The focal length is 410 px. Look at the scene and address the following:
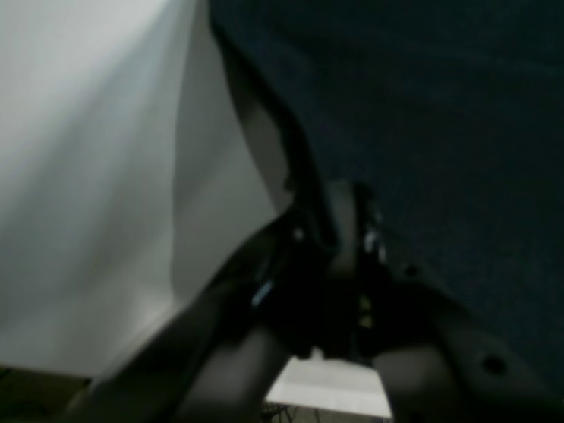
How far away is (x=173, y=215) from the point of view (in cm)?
17.2

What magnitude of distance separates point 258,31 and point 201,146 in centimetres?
5.5

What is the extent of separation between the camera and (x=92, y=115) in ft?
0.586

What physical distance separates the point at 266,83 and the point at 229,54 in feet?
0.081

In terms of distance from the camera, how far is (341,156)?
0.542 feet

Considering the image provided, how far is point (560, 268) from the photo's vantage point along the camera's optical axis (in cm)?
16.6

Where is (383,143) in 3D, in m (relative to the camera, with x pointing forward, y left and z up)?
(0.168, -0.042, 0.028)

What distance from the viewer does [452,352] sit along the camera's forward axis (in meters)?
0.062

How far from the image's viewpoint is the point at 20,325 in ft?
0.537

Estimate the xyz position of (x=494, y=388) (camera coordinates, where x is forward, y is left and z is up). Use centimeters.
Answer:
(5.4, -3.0, -2.5)

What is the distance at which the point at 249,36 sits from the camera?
7.09 inches

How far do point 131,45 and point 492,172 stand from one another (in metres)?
0.163

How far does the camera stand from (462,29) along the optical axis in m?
0.195

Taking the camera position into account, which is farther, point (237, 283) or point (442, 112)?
point (442, 112)

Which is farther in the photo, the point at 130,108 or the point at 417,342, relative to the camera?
the point at 130,108

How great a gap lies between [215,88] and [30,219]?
0.089m
